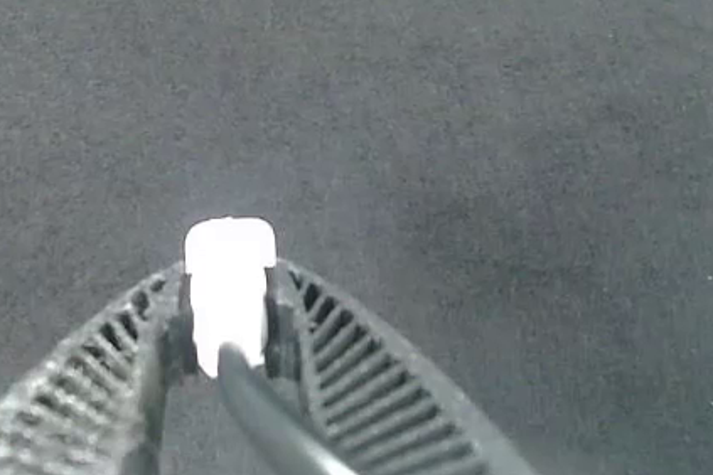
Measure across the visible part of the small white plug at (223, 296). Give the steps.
Physical size ≈ 1.3 cm
Endpoints: (190, 300), (267, 293)
Apparent size = sqrt((267 - 190)^2 + (300 - 293)^2) = 77 px
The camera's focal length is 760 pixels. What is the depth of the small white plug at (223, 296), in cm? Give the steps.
Distance from the camera = focal length * physical size / apparent size = 760 * 1.3 / 77 = 12.8 cm
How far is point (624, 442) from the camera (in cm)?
22.3
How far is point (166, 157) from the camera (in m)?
0.25
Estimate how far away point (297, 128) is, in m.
0.25
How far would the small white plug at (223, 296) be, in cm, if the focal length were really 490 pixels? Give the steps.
Distance from the camera = focal length * physical size / apparent size = 490 * 1.3 / 77 = 8.3 cm
